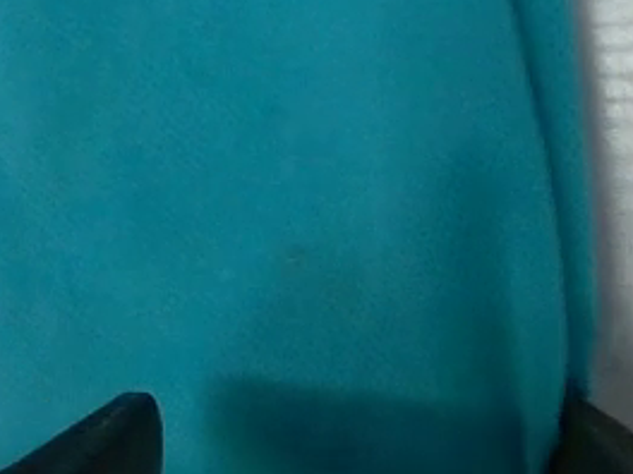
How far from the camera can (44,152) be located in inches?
7.40

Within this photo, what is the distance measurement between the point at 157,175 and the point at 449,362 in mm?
65

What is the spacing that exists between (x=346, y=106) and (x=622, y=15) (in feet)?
0.144

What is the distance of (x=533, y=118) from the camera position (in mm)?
139

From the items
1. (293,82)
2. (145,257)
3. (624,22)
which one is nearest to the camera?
(624,22)

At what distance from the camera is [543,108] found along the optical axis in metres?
0.140

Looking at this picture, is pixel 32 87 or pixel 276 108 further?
pixel 32 87

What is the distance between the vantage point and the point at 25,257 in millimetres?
193

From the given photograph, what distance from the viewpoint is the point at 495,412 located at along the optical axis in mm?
146

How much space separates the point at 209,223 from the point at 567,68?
0.068 m

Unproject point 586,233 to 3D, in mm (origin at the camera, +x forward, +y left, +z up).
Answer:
(140, -40, 0)

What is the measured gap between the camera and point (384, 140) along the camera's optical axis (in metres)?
0.149

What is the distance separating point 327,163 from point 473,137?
25mm

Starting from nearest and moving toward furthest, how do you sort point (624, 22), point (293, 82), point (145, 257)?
point (624, 22) → point (293, 82) → point (145, 257)

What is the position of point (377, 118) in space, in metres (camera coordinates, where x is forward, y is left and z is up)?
(0.149, -0.010, 0.018)

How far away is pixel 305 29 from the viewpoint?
15.5 centimetres

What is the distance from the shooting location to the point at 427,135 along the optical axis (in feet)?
0.477

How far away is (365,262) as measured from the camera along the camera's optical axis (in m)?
0.153

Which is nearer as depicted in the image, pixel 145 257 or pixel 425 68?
pixel 425 68

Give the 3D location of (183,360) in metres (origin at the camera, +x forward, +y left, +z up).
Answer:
(0.176, 0.025, -0.023)

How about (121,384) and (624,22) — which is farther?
(121,384)
